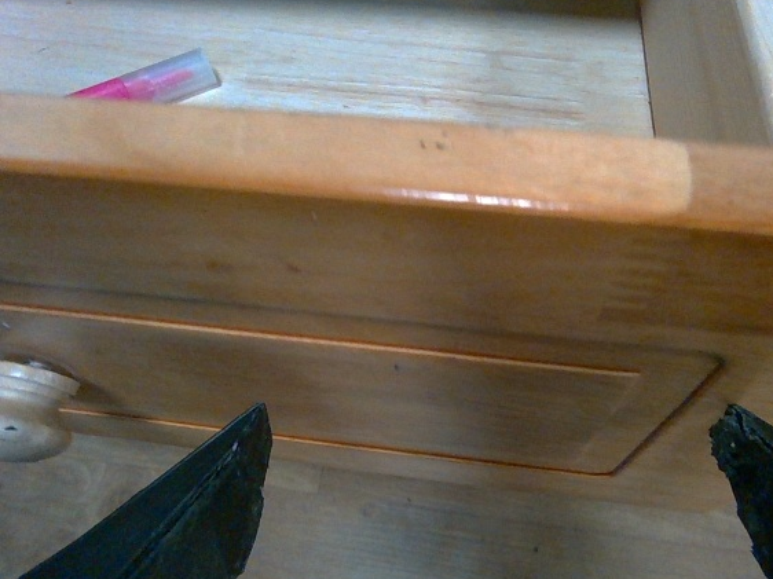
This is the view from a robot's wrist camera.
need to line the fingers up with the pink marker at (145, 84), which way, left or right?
Left for the pink marker at (145, 84).

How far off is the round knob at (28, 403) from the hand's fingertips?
My estimate: 100 mm.

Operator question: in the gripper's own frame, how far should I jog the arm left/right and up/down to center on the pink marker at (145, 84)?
The gripper should go 131 mm left and 32 mm up.

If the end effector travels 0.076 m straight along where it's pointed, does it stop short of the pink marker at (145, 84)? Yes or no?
yes

